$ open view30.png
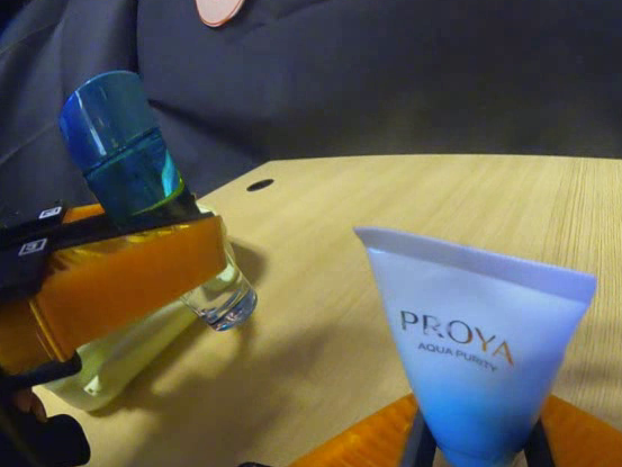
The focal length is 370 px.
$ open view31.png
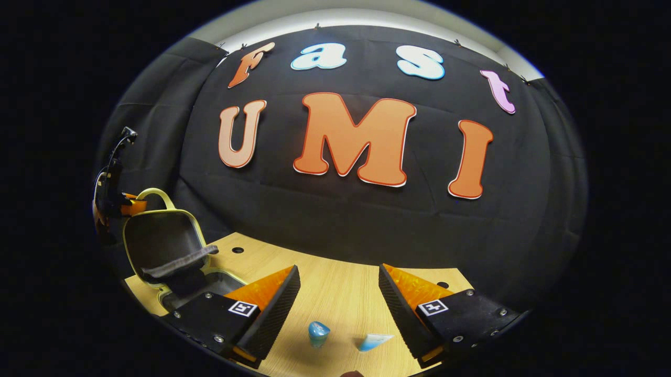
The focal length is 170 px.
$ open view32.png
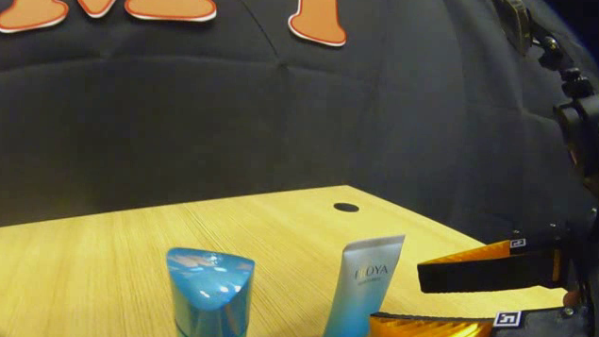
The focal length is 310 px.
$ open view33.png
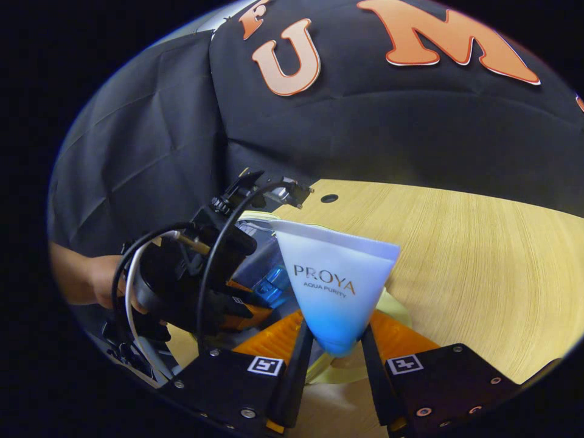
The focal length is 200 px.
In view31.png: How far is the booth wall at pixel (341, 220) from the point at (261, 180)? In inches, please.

Roughly 13.5 in

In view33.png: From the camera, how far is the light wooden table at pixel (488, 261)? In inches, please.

Roughly 7.8 in

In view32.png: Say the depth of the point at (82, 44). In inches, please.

Roughly 14.5 in

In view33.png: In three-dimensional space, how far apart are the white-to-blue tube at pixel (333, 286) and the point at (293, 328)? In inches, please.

Roughly 2.2 in

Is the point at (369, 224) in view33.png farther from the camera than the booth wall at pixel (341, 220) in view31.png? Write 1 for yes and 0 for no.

0

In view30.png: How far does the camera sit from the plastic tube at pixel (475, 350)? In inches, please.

Roughly 2.9 in

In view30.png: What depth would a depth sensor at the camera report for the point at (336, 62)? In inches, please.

Roughly 20.2 in

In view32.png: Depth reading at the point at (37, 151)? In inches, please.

Roughly 14.5 in

